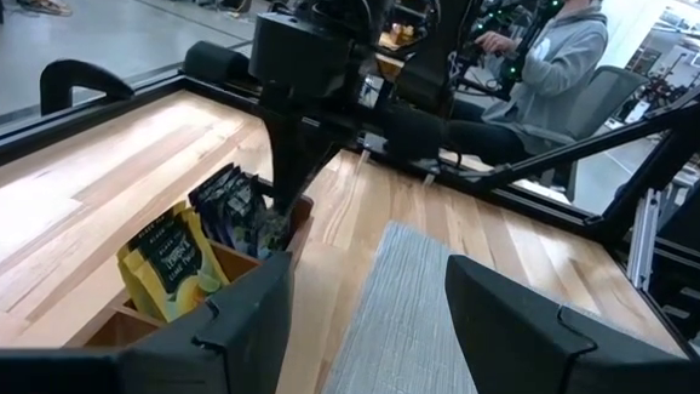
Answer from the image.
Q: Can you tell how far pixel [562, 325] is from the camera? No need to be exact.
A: Roughly 3 inches.
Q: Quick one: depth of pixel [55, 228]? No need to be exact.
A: Roughly 12 inches.
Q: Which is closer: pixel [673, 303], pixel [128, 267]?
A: Pixel [128, 267].
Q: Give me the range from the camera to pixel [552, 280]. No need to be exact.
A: Roughly 20 inches.
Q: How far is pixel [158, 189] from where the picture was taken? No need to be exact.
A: Roughly 15 inches.
